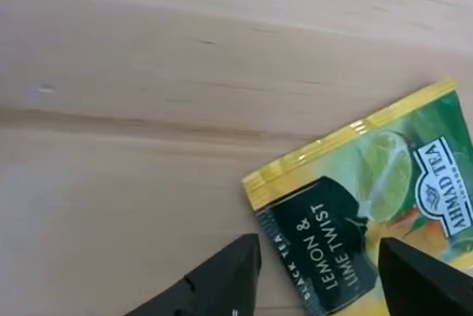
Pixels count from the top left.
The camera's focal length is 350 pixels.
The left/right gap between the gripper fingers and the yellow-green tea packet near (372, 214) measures 1.8 cm right.
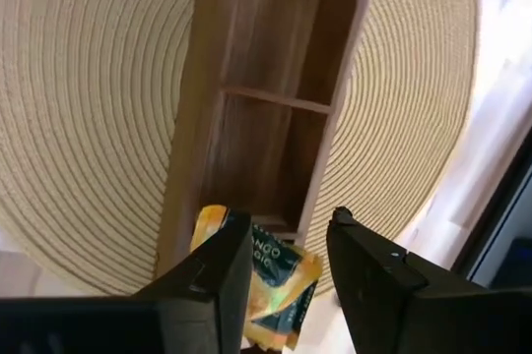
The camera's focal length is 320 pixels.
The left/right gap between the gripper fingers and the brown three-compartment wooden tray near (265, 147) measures 1.1 cm left.
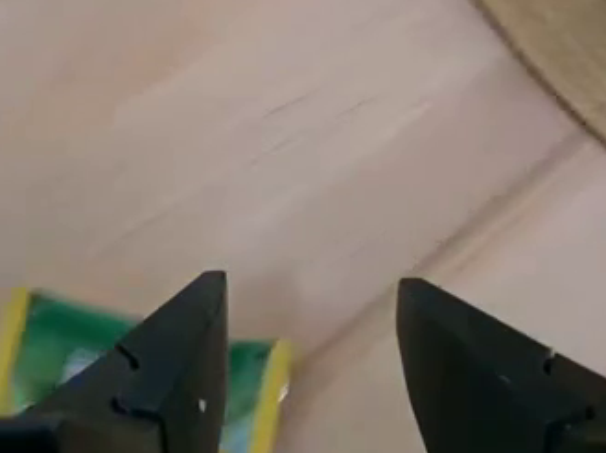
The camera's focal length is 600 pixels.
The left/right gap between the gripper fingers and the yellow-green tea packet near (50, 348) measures 6.1 cm left.
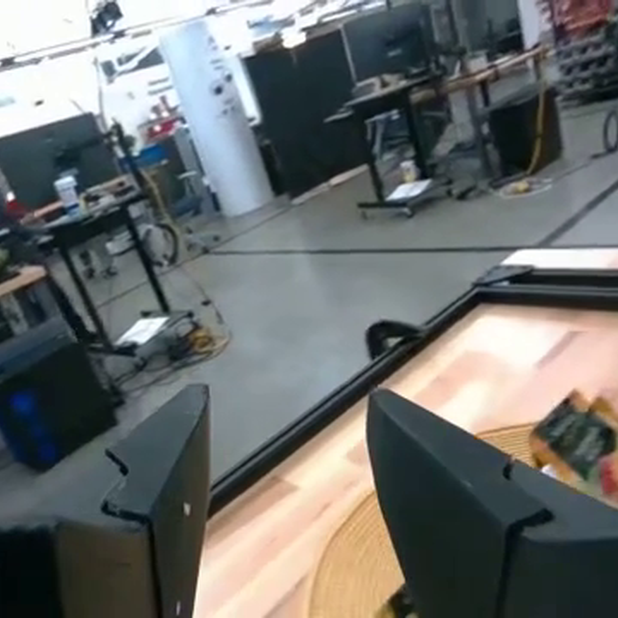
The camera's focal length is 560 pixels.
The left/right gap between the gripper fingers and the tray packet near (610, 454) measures 21.8 cm right.
